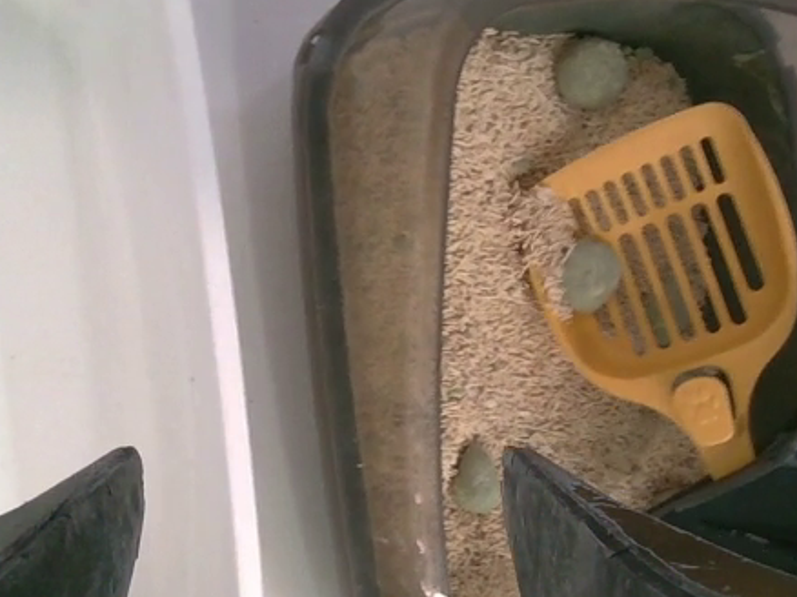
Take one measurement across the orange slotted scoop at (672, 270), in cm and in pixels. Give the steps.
Physical size ≈ 14.8 cm
Opposite edges: (615, 142), (754, 455)
Apparent size = √((754 − 615)² + (455 − 142)²) = 342 px
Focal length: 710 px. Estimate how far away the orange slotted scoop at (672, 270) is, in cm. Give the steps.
Distance = focal length × physical size / apparent size = 710 × 14.8 / 342 = 30.7 cm
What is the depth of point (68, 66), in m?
0.270
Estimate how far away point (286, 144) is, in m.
0.308
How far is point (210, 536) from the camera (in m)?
0.256
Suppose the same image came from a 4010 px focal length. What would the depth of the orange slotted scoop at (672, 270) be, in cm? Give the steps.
Distance = focal length × physical size / apparent size = 4010 × 14.8 / 342 = 173.5 cm
